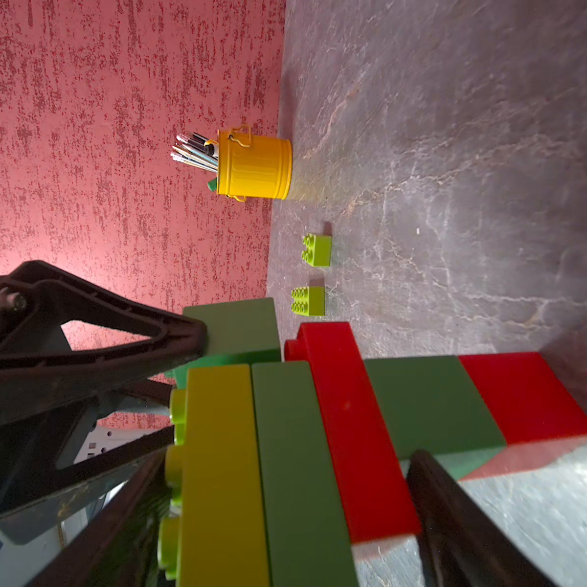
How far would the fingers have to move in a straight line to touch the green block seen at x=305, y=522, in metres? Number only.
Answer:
0.017
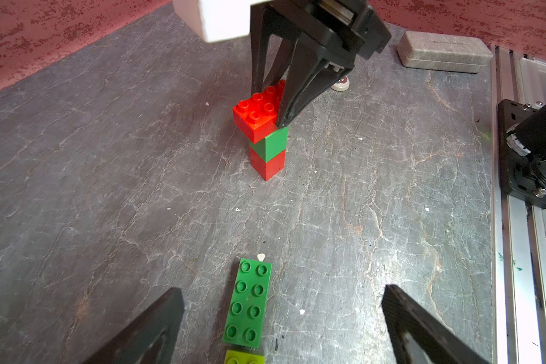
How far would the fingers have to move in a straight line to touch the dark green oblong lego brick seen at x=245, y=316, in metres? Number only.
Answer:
0.108
